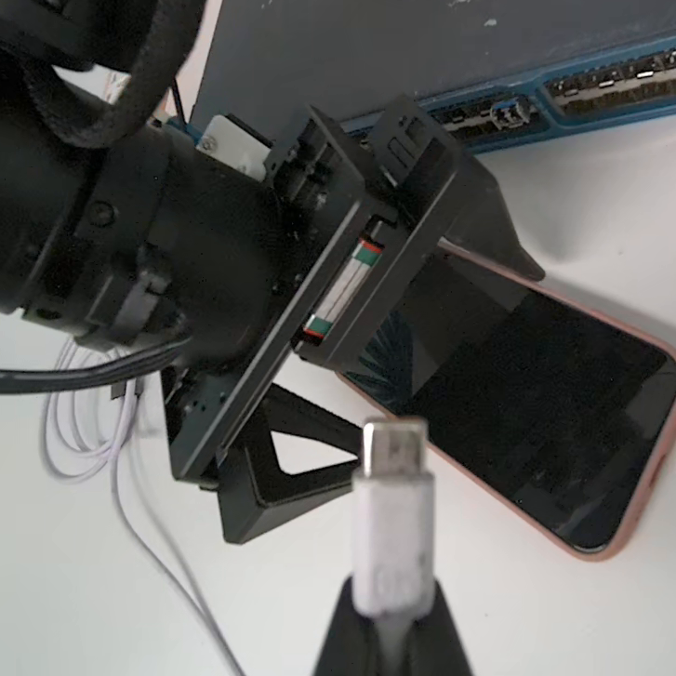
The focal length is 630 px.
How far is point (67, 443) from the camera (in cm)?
44.3
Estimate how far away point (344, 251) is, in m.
0.170
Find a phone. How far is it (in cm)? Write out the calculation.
Pixel: (548, 395)
Opposite edges: (470, 476), (593, 311)
Size in pixels = sqrt((593 - 470)^2 + (476 - 311)^2) = 206 px
Physical size ≈ 7.7 cm
Distance = focal length * physical size / size in pixels = 630 * 7.7 / 206 = 23.5 cm
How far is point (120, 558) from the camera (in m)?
0.367
